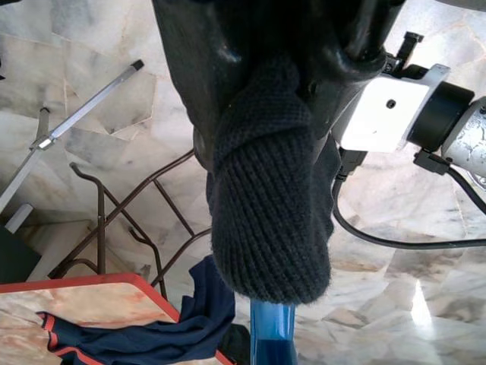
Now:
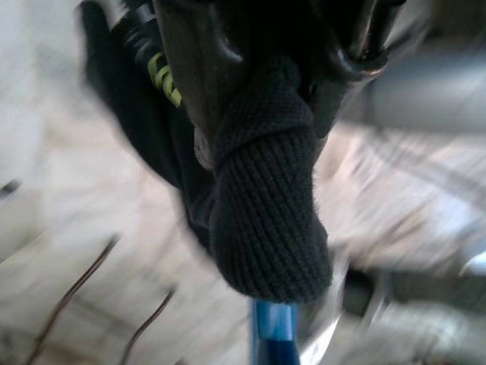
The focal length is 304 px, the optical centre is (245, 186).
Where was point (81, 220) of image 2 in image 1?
[182, 114]
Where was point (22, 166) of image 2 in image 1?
[151, 47]
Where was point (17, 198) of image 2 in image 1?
[139, 76]
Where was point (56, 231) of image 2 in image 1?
[160, 117]
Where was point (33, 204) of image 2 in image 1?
[149, 85]
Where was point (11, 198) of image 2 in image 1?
[135, 74]
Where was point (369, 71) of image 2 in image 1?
on the gripper
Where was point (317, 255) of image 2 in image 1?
on the gripper
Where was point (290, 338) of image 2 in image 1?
on the gripper
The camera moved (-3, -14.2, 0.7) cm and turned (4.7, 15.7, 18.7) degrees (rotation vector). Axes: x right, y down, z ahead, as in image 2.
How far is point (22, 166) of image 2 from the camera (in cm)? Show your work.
Match in image 1: (151, 47)
Lens distortion: small
Without the rotation = (151, 47) rotated by (-4.7, -15.7, -18.7) degrees = (11, 113)
Shift in y = 113 - 166 = -53 px
Pixels from centre = 113 - 186 = -73 px
Depth = (focal length · move down - pixels from centre · move ahead) / shift = (304 · (-14.2) - (-73) · 0.7) / (-53) = (-4316.8 - (-51.1)) / (-53) = -4265.7 / (-53) = 80.5 cm
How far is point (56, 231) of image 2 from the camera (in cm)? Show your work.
Match in image 1: (160, 117)
Lens distortion: small
Without the rotation = (160, 117) rotated by (-4.7, -15.7, -18.7) degrees = (46, 184)
Shift in y = 184 - 231 = -47 px
Pixels from centre = 184 - 186 = -2 px
Depth = (focal length · move down - pixels from centre · move ahead) / shift = (304 · (-14.2) - (-2) · 0.7) / (-47) = (-4316.8 - (-1.4)) / (-47) = -4315.4 / (-47) = 91.8 cm
